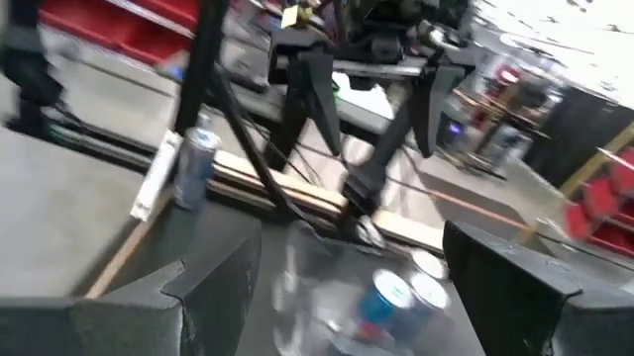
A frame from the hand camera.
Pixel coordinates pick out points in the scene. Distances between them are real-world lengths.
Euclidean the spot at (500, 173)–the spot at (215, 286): 5.585 meters.
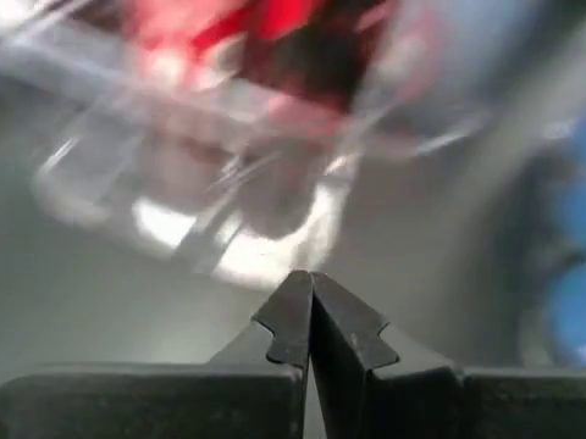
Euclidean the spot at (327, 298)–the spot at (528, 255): 0.180 meters.
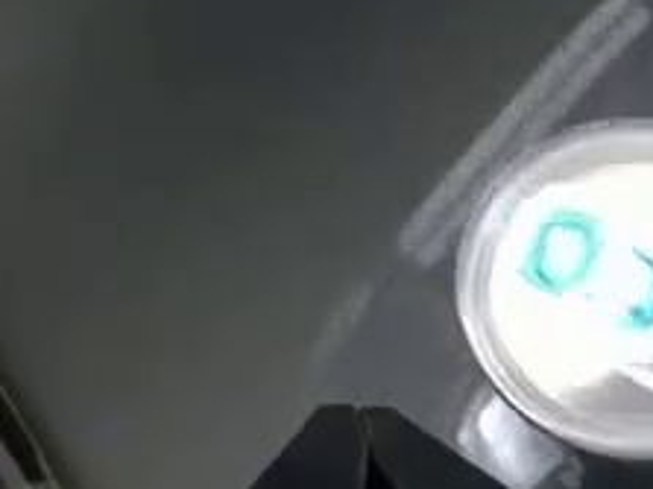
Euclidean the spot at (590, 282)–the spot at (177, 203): 0.210 meters.
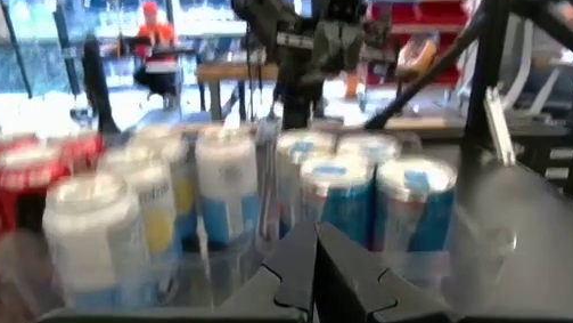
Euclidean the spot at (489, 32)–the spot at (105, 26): 3.942 meters.
